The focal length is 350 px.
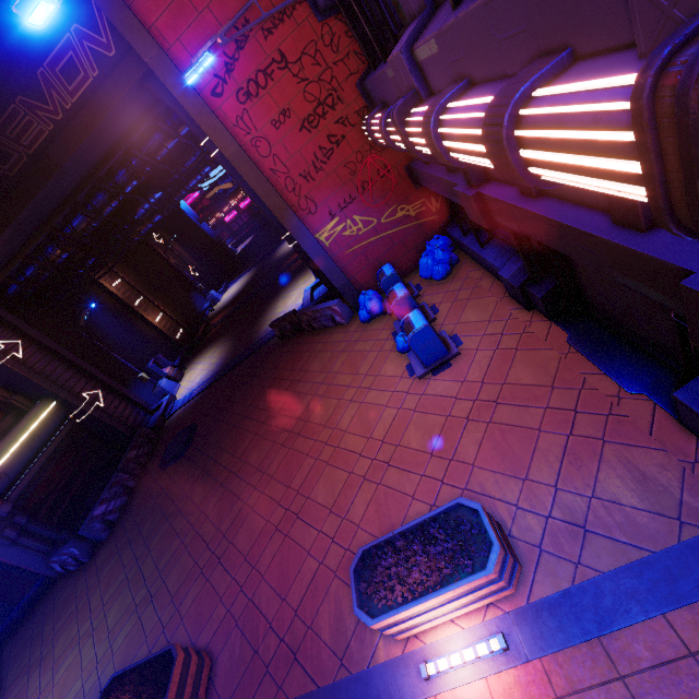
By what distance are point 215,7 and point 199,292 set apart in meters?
26.0

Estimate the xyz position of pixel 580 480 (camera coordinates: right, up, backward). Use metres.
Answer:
(3.29, -1.86, -4.98)

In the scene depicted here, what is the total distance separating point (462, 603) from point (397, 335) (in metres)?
6.14

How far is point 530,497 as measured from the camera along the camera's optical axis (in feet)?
17.1

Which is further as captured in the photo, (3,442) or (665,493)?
(3,442)

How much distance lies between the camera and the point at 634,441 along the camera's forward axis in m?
4.89

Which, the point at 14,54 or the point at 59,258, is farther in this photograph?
the point at 59,258

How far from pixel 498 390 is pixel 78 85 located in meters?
14.0

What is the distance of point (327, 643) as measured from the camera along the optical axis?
5633 millimetres

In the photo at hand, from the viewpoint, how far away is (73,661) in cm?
944

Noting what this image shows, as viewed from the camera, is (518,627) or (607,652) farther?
(518,627)

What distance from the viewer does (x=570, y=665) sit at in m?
3.87

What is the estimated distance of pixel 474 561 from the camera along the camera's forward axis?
4461 mm

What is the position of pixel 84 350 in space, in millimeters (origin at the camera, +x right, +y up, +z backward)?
(-14197, -29, -18734)

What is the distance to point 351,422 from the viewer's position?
8930 millimetres

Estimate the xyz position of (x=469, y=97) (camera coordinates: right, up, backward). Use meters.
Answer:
(1.30, 2.73, -3.79)

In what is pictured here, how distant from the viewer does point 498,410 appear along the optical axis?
6.54m

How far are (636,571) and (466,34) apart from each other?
6139 mm

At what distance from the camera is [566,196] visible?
432 cm

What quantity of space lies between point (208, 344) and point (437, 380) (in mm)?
19164

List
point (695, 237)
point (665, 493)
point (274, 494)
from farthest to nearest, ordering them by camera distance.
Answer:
point (274, 494) > point (665, 493) > point (695, 237)

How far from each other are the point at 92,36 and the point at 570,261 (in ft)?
44.2

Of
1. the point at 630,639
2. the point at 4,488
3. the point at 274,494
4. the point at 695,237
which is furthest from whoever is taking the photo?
the point at 4,488
